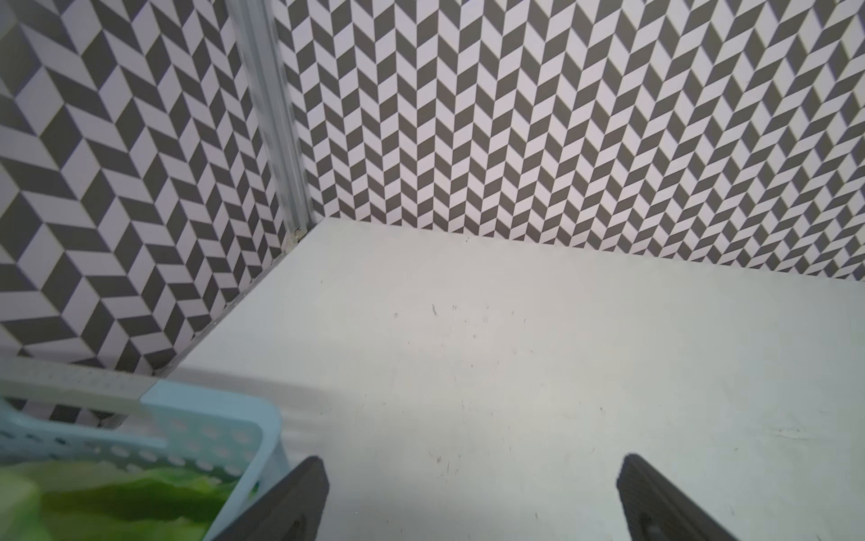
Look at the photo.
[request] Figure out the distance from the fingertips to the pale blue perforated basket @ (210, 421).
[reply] 0.127 m
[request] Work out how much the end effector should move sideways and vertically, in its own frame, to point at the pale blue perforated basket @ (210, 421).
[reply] left 0.117 m and down 0.032 m
